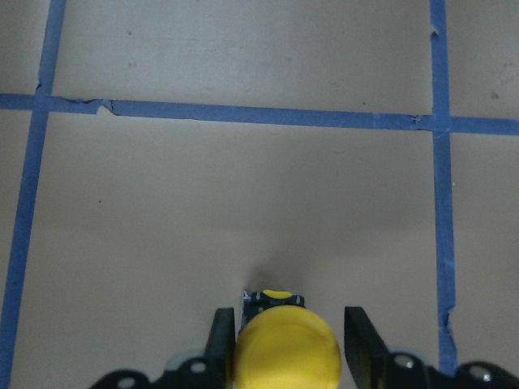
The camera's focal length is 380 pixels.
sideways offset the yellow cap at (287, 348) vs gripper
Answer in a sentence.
It's 2 millimeters to the left.

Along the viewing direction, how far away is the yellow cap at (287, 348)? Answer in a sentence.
It's about 141 millimeters away.

